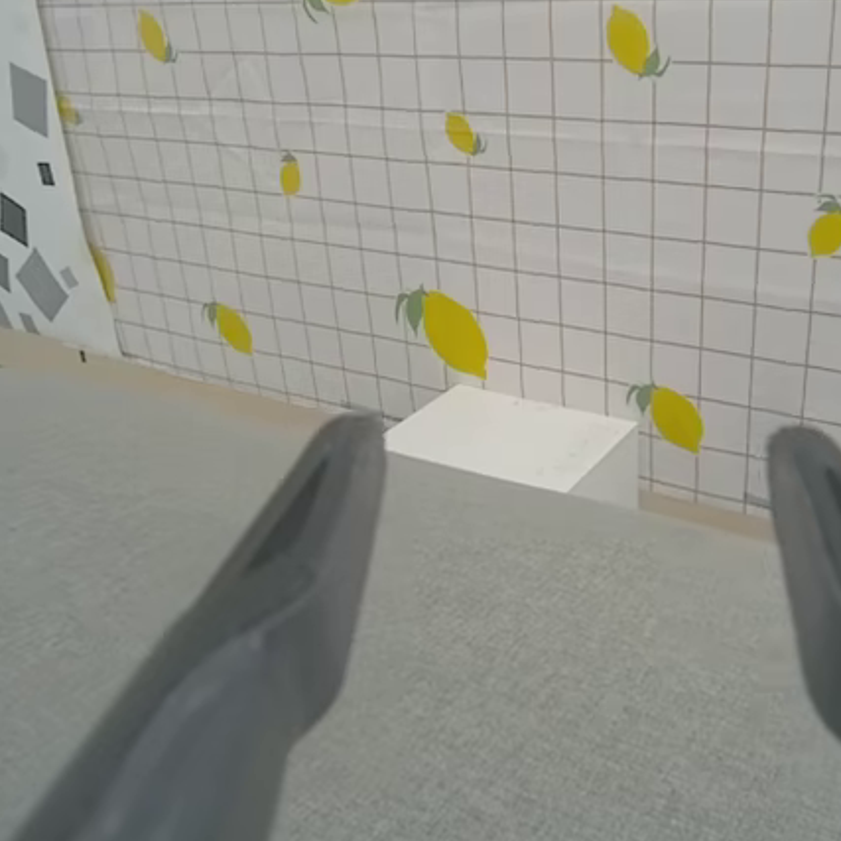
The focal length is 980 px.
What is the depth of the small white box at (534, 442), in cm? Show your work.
Physical size ~ 23.6 cm
Edge pixels: (413, 415), (637, 465)
Size in pixels = sqrt((637 - 413)**2 + (465 - 415)**2) = 230 px
Distance = focal length * physical size / size in pixels = 980 * 23.6 / 230 = 100.6 cm
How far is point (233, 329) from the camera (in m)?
1.225
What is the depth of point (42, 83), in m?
1.236
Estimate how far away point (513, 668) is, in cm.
30.7
